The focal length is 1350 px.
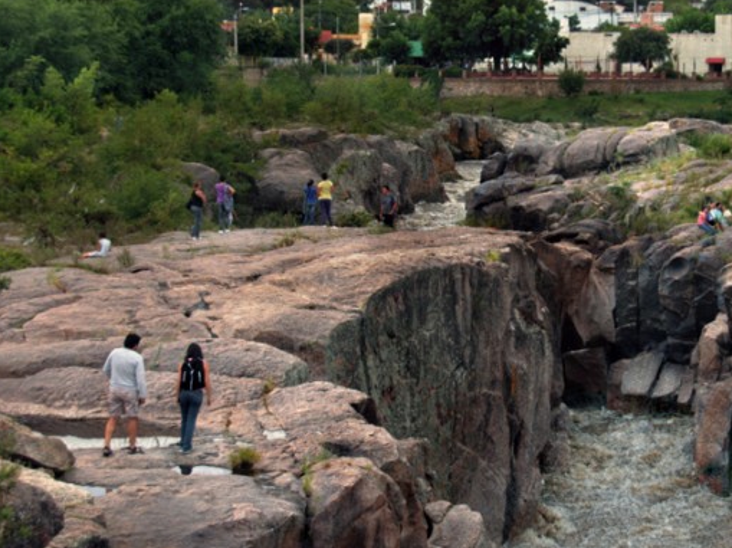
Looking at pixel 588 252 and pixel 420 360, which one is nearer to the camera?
pixel 420 360

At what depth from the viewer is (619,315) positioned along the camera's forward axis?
3570 centimetres

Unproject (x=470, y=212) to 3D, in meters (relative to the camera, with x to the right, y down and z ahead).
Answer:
(3.63, -2.14, 46.45)

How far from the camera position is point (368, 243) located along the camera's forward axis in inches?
1028

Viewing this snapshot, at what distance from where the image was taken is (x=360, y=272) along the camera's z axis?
74.8 feet

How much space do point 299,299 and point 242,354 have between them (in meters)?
2.86

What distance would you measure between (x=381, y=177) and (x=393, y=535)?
3624cm

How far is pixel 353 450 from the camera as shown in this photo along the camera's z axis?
1538cm

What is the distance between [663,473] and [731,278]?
4.53 metres

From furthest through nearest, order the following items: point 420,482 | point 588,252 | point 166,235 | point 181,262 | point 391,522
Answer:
point 588,252
point 166,235
point 181,262
point 420,482
point 391,522

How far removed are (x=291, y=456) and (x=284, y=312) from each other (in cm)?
561

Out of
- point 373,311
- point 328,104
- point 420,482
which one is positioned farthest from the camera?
point 328,104

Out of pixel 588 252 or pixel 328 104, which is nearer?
pixel 588 252

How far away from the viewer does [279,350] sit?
19.1 meters

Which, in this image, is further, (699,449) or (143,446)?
(699,449)

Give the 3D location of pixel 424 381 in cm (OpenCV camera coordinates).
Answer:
(101, 184, 2292)

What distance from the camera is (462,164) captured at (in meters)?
66.9

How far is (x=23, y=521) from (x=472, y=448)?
1256 cm

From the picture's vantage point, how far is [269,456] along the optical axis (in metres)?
15.2

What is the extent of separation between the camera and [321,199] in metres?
33.8

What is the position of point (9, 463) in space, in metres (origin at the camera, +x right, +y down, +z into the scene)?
(-3.52, 1.88, 13.67)

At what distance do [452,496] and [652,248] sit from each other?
48.4ft

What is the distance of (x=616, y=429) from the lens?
32318 millimetres
